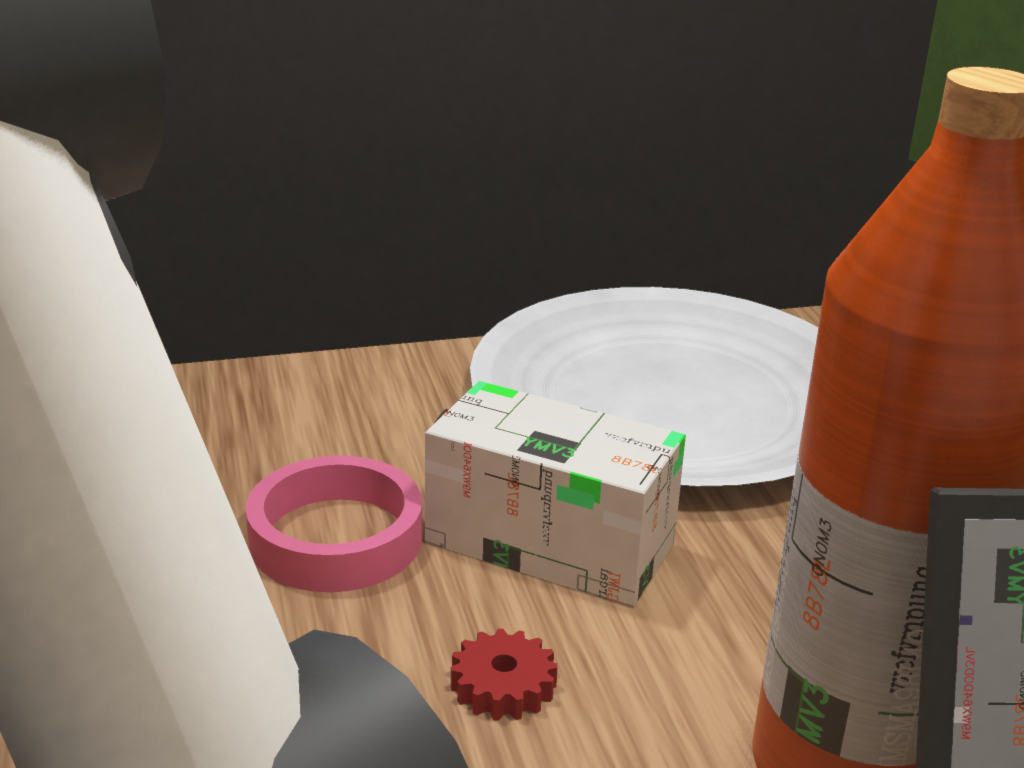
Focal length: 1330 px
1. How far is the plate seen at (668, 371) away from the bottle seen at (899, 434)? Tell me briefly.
Roughly 43.6 cm.
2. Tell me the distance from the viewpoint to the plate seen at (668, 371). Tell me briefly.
Roughly 90.4 cm from the viewpoint.
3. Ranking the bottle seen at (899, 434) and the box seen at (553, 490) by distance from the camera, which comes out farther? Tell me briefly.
Looks like the box.
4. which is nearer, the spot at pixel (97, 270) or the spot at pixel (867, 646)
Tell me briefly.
Should be the spot at pixel (97, 270).
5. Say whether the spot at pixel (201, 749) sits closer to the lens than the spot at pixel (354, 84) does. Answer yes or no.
yes
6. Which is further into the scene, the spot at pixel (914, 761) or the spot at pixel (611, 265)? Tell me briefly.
The spot at pixel (611, 265) is the farther one.
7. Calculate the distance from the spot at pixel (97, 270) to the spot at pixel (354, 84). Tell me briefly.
Straight line: 89.1 cm.
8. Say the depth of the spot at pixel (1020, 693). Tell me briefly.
Estimated at 43.9 cm.
